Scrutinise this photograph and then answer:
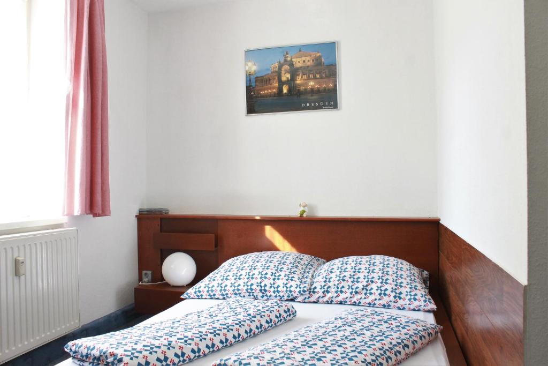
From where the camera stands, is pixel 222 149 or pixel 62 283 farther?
pixel 222 149

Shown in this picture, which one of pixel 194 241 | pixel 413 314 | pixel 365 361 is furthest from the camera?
pixel 194 241

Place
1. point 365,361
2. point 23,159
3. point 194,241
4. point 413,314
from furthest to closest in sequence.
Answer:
point 194,241
point 23,159
point 413,314
point 365,361

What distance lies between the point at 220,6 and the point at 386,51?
1.28 metres

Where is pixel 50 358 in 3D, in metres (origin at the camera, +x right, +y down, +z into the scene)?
(-1.21, 0.95, 2.23)

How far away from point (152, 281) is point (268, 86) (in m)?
1.66

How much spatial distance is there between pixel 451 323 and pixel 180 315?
1.28m

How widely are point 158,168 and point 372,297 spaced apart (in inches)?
75.0

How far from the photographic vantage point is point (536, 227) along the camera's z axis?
0.90m

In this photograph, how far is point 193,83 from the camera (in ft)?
10.3

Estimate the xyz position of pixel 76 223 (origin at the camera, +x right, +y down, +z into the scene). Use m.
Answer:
(-1.19, 0.25, 2.48)

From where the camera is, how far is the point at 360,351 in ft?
4.25

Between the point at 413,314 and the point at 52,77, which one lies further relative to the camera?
the point at 52,77

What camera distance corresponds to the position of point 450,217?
6.81 feet

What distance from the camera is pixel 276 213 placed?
115 inches

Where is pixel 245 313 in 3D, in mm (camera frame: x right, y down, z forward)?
(-114, 527, 1670)

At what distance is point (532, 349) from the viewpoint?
900 millimetres

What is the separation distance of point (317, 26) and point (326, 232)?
4.69 feet

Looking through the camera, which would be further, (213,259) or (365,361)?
(213,259)

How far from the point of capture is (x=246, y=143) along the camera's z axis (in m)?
3.01

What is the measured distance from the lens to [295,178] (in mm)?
2902

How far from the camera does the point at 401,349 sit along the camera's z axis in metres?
1.37

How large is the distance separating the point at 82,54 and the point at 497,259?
2.34 metres
